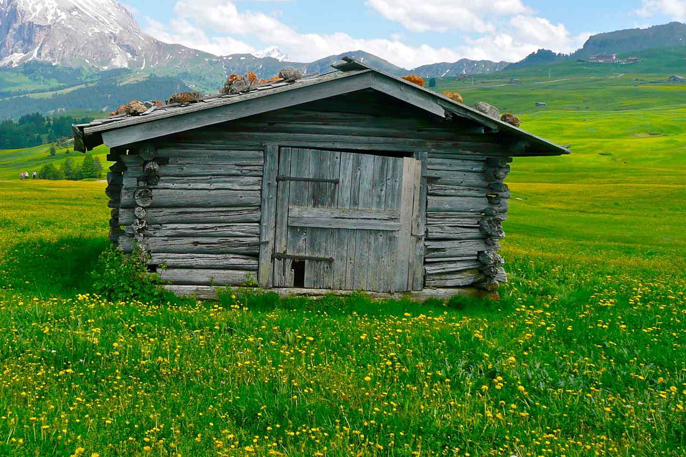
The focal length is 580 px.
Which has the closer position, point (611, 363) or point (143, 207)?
point (611, 363)

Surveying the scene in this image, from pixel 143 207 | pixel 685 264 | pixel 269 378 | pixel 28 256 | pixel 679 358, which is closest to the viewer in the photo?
pixel 269 378

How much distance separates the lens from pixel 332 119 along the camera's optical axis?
10891mm

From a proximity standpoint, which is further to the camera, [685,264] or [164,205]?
[685,264]

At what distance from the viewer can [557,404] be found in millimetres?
5988

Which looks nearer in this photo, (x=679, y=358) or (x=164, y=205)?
(x=679, y=358)

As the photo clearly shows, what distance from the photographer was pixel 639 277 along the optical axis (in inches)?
586

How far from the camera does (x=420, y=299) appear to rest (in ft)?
37.6

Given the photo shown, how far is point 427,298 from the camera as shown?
11500 mm

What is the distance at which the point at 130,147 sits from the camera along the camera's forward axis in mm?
10203

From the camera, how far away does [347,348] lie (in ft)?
24.3

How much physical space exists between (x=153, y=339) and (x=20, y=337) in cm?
147

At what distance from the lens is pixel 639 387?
21.5 feet

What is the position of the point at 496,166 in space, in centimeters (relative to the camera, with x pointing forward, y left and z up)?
(1170, -310, 125)

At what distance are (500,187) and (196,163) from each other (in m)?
6.01

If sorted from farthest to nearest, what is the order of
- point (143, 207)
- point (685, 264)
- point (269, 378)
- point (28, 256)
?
point (685, 264) → point (28, 256) → point (143, 207) → point (269, 378)

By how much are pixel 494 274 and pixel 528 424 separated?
6480 millimetres

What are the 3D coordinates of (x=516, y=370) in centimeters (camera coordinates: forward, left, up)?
(682, -204, -167)

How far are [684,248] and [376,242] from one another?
20963 mm

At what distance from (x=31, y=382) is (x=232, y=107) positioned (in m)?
5.68

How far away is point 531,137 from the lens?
36.8 ft

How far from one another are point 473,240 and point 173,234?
598cm

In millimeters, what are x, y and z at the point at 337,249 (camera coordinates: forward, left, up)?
(10961, 113, -393)
